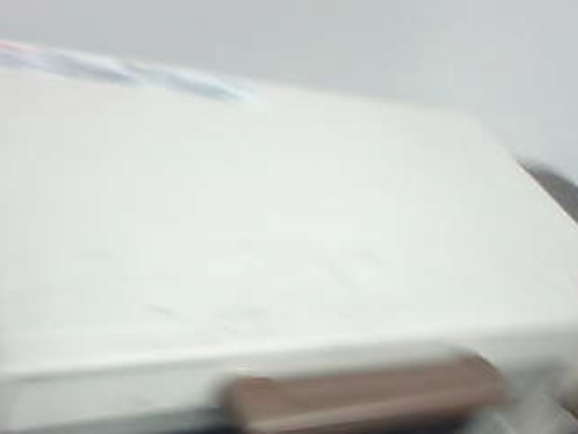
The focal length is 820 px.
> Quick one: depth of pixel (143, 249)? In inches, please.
About 12.1 inches.
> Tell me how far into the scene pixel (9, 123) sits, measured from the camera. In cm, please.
Somewhere near 34.3 centimeters.
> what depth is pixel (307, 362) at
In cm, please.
Approximately 30.4 centimeters.
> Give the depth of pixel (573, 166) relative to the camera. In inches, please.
Depth: 48.7 inches.
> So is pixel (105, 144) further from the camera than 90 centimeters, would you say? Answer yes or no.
No
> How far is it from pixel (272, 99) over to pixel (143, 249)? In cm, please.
Around 18.3 centimeters, point to point.
